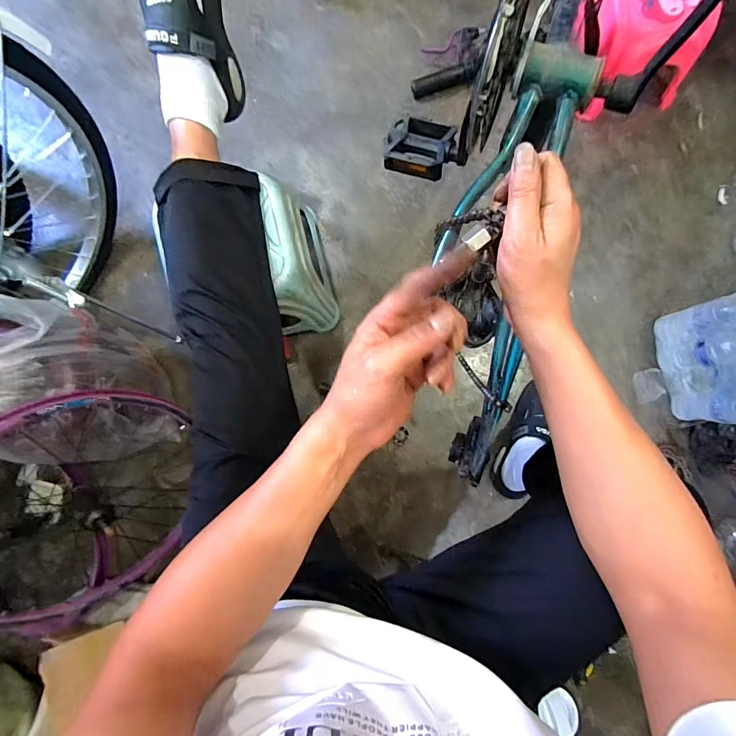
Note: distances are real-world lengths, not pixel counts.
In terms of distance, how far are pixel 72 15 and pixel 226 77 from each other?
0.61 m

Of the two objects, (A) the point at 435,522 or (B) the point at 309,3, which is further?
(B) the point at 309,3

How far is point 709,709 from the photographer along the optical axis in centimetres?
18.9

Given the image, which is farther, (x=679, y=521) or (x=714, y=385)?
(x=714, y=385)

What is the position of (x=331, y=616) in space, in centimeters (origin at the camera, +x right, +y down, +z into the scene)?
(-3.3, 24.0, 36.6)

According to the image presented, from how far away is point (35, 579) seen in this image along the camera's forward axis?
34.20 inches

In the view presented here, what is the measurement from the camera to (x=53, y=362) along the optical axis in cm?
62.9

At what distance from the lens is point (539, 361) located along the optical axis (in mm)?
319

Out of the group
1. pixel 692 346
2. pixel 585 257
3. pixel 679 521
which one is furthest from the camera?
pixel 585 257

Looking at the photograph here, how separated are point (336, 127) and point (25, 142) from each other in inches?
26.84

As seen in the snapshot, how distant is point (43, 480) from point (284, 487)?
844 millimetres

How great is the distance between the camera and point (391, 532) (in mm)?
842

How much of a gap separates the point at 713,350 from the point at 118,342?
1099 mm

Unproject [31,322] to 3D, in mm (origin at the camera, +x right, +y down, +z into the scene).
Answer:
(-465, -59, 605)

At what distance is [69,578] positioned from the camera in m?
0.90

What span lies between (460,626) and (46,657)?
77.2cm

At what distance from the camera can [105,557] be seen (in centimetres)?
73.6

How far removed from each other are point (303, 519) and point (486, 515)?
632mm

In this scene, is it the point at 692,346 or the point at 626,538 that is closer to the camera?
the point at 626,538

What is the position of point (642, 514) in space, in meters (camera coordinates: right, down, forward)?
(0.209, 0.112, 0.274)

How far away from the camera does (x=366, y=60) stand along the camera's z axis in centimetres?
94.1

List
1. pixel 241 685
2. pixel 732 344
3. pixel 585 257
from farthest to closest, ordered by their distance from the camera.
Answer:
1. pixel 585 257
2. pixel 732 344
3. pixel 241 685

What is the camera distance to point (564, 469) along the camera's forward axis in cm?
32.4
